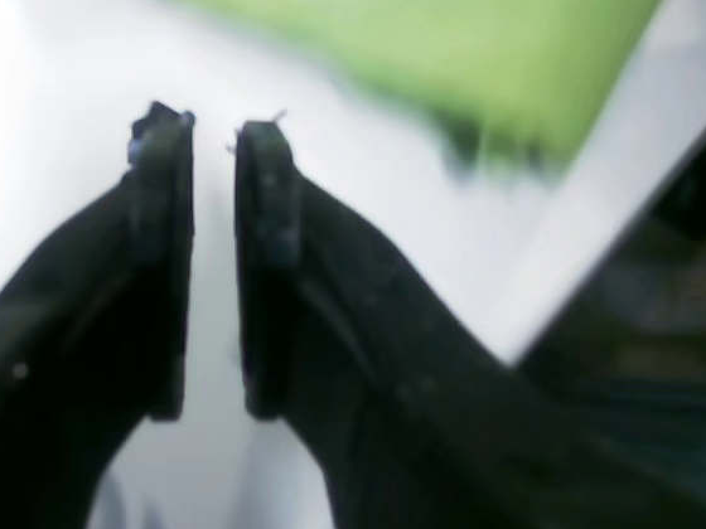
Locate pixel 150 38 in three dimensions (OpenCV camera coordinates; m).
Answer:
(-0.061, -0.069, 0.196)

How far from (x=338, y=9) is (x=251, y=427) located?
13.1 cm

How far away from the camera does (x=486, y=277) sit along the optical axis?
230 mm

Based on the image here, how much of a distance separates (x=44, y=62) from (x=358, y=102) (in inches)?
3.84

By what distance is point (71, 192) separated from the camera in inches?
7.19

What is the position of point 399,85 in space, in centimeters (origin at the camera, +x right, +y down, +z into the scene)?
(1.4, -5.7, 22.1)

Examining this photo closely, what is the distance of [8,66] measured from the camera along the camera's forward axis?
18.0 centimetres

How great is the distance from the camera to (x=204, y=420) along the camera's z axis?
193 millimetres

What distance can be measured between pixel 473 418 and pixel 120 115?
0.521 feet

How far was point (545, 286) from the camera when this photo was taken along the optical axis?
238mm

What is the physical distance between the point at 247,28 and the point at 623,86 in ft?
0.444

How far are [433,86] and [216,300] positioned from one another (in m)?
0.097

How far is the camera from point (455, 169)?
0.230 meters

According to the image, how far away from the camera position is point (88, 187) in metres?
0.185

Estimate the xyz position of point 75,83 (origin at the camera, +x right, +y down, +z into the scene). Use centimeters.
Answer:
(-8.1, -5.3, 18.6)

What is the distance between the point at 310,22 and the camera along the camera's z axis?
0.699 ft

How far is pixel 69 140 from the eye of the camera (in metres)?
0.184
